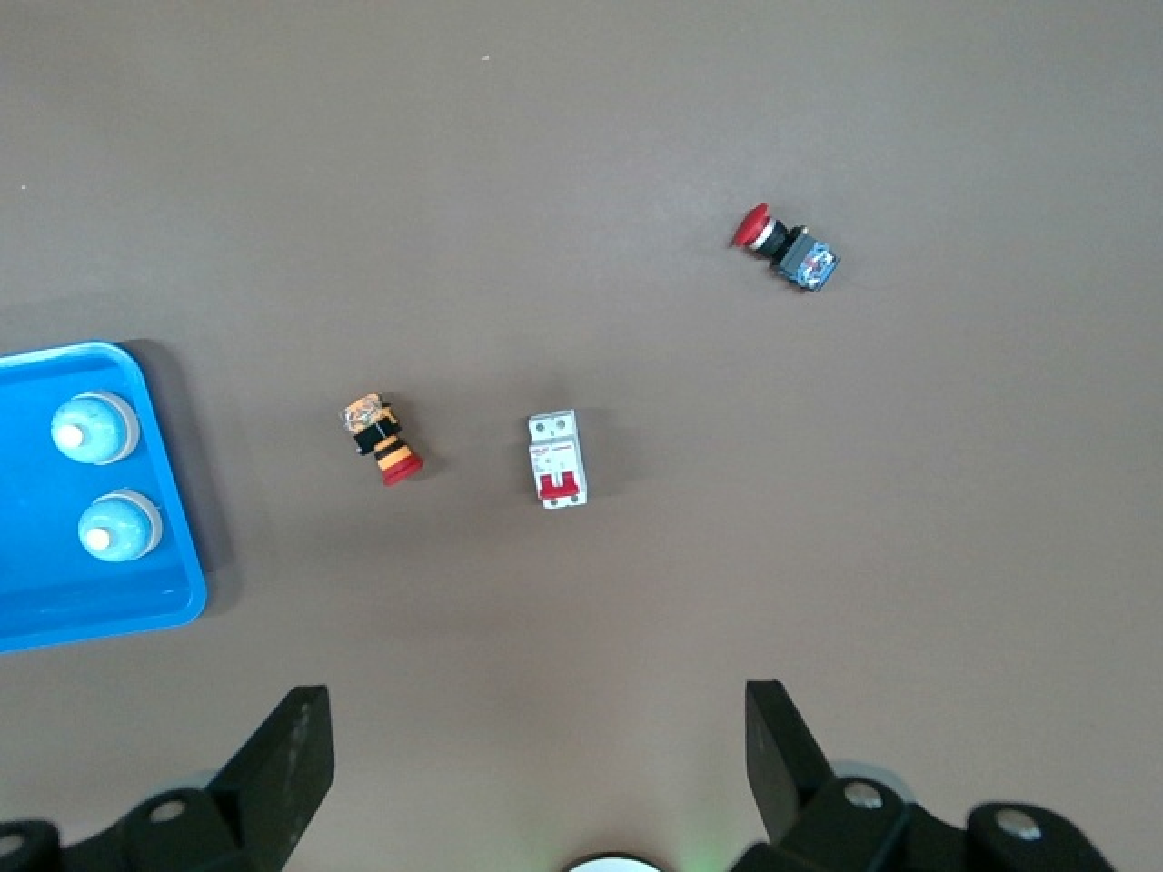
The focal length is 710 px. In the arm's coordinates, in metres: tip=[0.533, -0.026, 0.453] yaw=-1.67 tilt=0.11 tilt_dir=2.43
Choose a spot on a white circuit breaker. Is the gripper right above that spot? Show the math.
White circuit breaker: pixel (560, 460)
Going straight down, the gripper lands at: (600, 401)
Gap right in the image ≈ -0.029 m
Gap up in the image ≈ -0.037 m
Image right, in the arm's axes = (cos(yaw), sin(yaw)) = (cos(-1.67), sin(-1.67)) = (-0.099, -0.995)
Image up, in the arm's axes = (-sin(yaw), cos(yaw)) = (0.995, -0.099)
Move = gap right × image right + gap up × image up = -0.029 × (-0.099, -0.995) + (-0.037) × (0.995, -0.099) = (-0.034, 0.033) m
Target = tip + move = (0.533, -0.026) + (-0.034, 0.033) = (0.499, 0.007) m
Distance to move = √((-0.034)² + 0.033²) = 0.047 m
Lined up (within 0.02 m)? 0.047 ≥ 0.02, so no
